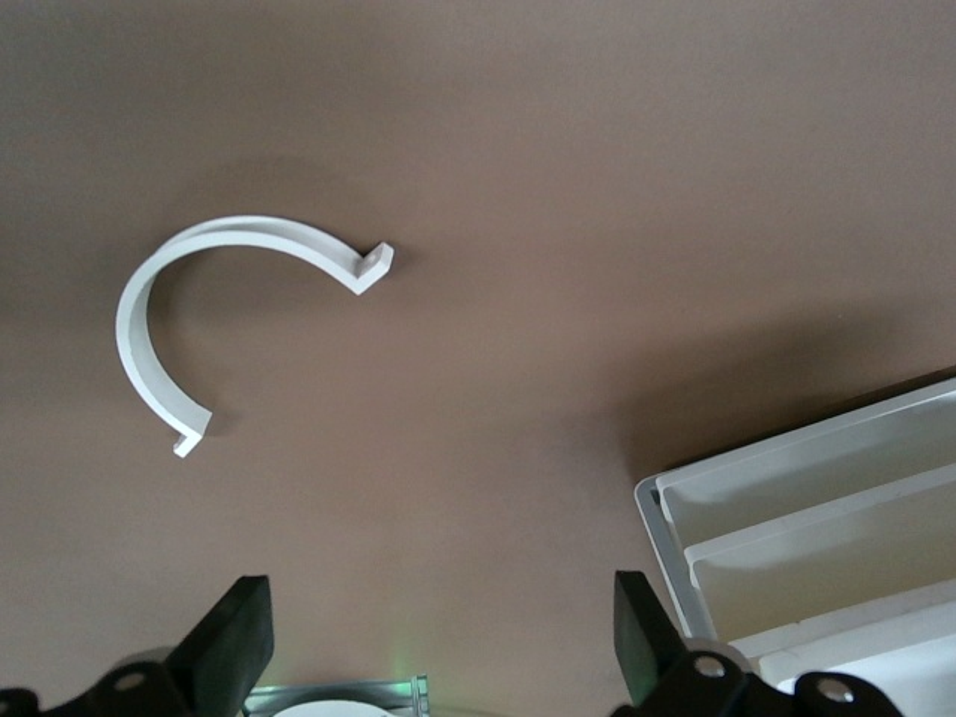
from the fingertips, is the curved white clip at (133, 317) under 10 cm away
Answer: no
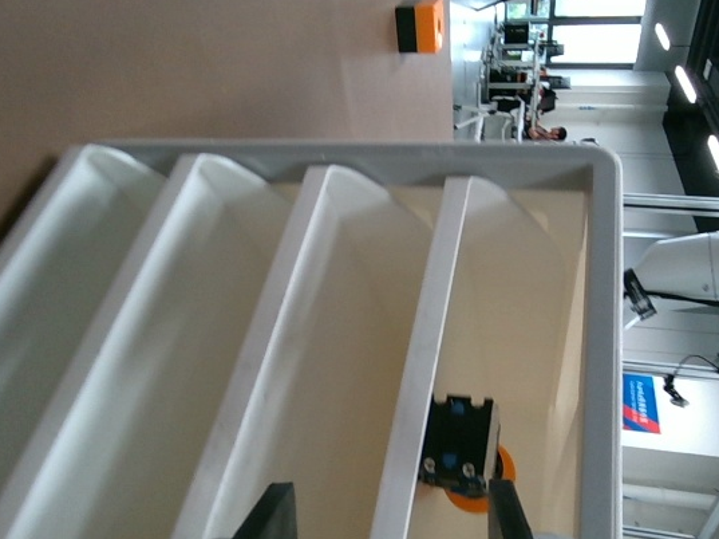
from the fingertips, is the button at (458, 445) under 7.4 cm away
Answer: yes
